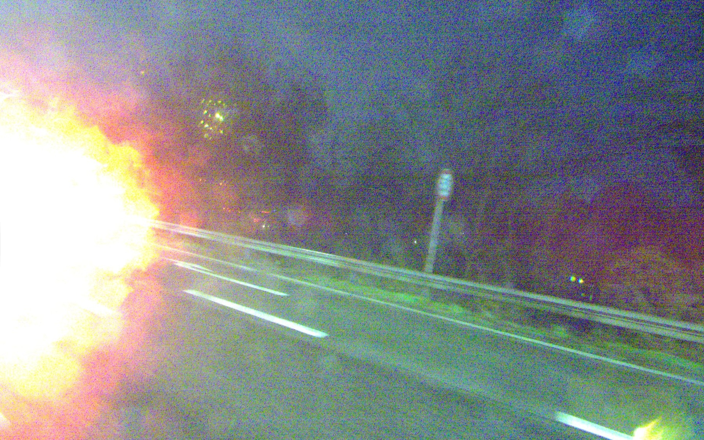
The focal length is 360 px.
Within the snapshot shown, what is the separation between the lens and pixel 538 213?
37.8 ft

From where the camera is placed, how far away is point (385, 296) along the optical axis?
8523mm

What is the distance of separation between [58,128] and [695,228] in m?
52.3

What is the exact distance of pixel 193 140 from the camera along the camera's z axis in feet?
61.6

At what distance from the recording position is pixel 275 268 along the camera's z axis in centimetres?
1078

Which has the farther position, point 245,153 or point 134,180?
point 134,180

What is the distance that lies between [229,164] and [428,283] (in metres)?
13.4

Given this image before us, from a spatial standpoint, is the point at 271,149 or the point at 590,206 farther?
the point at 271,149

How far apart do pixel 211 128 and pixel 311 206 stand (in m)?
9.32

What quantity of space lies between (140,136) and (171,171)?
2.74 m

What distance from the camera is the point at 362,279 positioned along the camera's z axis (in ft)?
34.4

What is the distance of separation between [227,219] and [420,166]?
967 cm

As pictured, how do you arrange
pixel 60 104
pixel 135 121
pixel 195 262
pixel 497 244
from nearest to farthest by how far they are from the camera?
pixel 195 262
pixel 497 244
pixel 135 121
pixel 60 104

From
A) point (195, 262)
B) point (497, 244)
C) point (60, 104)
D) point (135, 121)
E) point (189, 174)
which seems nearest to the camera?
point (195, 262)

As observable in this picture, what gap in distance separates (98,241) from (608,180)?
56.6 feet

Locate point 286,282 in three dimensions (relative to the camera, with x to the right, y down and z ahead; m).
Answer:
(-1.78, 1.34, 9.65)

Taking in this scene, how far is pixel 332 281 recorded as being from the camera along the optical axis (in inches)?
379

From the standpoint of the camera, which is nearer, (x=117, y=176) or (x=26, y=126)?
(x=117, y=176)

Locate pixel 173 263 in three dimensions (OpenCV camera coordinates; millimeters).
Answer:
(-4846, 867, 9761)

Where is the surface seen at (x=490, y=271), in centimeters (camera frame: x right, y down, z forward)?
(455, 133, 1204)

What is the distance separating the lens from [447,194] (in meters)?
8.76

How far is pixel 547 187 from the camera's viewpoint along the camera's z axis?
1328cm

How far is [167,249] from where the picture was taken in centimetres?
1269
